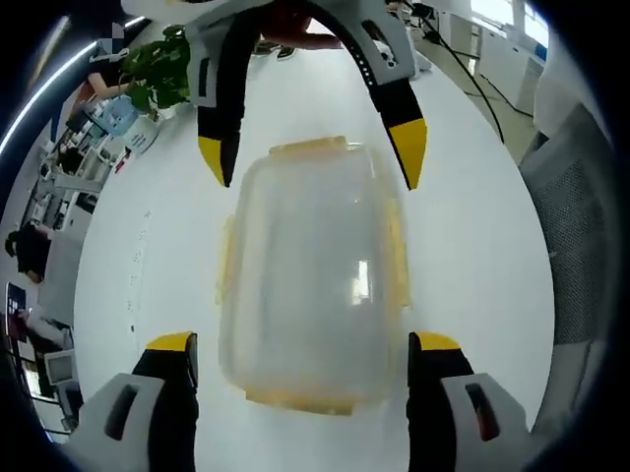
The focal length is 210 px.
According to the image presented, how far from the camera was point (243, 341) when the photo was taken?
0.588 feet

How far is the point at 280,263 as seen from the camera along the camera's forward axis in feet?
0.66

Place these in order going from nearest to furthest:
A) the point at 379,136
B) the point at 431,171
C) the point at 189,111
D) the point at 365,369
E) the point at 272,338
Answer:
the point at 365,369, the point at 272,338, the point at 431,171, the point at 379,136, the point at 189,111

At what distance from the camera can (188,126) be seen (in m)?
0.39

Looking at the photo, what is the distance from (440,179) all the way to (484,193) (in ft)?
0.19

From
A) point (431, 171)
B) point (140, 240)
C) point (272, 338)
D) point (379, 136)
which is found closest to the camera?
point (272, 338)

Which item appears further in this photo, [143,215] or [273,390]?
[143,215]

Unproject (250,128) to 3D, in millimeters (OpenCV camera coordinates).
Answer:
(-100, -181, 299)

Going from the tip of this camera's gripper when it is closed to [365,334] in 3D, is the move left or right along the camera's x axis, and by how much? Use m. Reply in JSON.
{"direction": "right", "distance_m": 0.048}

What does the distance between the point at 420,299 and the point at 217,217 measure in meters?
0.24

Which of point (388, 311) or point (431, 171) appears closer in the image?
point (388, 311)

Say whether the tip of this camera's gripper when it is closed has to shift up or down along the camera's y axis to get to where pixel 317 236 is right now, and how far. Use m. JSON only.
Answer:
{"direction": "up", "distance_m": 0.052}

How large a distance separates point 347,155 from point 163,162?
39.9 cm

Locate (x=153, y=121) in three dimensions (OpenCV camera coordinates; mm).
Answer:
(-496, -366, 431)

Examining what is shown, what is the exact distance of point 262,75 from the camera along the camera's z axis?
0.40 metres

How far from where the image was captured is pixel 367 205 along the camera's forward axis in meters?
0.20

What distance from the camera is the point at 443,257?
162 mm

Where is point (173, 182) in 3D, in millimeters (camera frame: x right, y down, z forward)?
(-250, -101, 309)

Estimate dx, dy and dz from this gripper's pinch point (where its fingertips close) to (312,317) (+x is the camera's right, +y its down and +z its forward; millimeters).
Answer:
(3, 19, 50)

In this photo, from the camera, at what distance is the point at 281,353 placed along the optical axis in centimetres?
16.7

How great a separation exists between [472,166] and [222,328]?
338 mm

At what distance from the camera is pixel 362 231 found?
7.52 inches

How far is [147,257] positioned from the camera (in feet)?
0.86

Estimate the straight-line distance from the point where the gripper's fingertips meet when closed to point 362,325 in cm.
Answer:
6.3

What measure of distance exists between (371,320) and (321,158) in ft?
0.60

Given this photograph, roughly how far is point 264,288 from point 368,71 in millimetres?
191

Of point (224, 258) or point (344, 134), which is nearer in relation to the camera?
point (224, 258)
